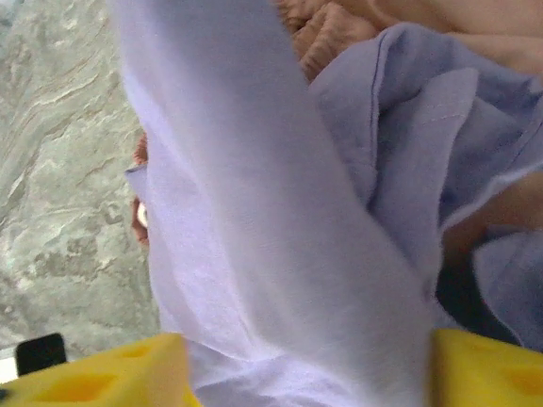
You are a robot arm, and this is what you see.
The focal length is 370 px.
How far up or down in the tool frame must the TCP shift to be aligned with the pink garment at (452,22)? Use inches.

It's 3.0 inches up.

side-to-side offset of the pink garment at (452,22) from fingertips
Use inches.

Maybe 2.3 inches right.

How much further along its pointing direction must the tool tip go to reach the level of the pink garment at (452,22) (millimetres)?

92 millimetres ahead.

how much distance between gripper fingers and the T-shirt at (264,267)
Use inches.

Around 1.0 inches to the T-shirt at (264,267).

